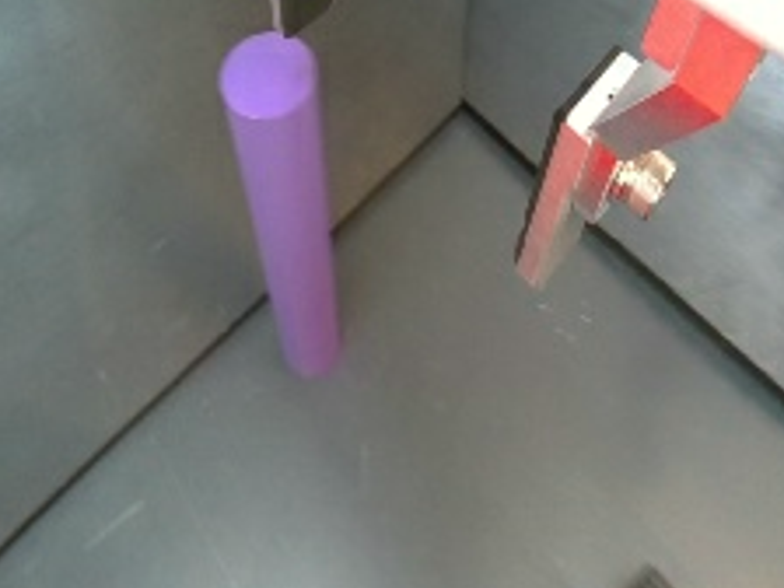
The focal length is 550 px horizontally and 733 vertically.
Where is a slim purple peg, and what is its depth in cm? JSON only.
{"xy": [267, 85], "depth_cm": 18.6}
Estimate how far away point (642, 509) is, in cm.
26.9
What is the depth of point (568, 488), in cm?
27.4
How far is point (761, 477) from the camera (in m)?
0.276
